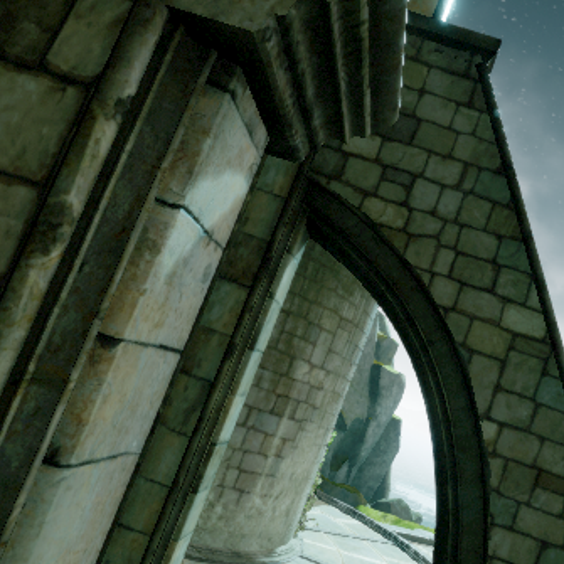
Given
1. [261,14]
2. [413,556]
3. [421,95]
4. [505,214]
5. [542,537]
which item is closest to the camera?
[261,14]

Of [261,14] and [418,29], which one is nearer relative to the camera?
[261,14]

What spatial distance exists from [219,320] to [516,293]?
2959mm

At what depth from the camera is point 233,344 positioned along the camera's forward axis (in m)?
5.38

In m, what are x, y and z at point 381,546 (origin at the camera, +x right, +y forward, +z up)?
(2.83, 14.36, -7.50)

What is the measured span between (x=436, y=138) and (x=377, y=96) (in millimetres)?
3745

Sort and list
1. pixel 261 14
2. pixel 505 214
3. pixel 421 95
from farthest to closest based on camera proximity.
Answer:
pixel 421 95 > pixel 505 214 > pixel 261 14

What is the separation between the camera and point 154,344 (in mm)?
1853

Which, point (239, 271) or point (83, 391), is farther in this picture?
point (239, 271)

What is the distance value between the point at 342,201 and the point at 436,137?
119cm

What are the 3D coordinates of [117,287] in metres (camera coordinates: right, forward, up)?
(-0.47, 1.66, -0.02)

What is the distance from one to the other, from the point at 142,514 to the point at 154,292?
4.20 m

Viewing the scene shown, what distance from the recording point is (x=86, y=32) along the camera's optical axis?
167cm

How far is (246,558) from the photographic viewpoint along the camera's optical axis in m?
9.99

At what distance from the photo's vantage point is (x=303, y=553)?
11.7 m

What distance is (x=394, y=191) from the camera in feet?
18.2

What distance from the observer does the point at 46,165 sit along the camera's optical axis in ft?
5.27

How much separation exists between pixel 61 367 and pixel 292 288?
8.88 metres

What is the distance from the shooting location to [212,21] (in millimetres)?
1620

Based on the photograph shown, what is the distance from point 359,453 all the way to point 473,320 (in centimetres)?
1734

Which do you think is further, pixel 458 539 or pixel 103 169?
pixel 458 539

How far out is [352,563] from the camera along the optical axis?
1205cm

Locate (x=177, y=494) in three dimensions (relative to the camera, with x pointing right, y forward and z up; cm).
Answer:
(-98, 518, -205)
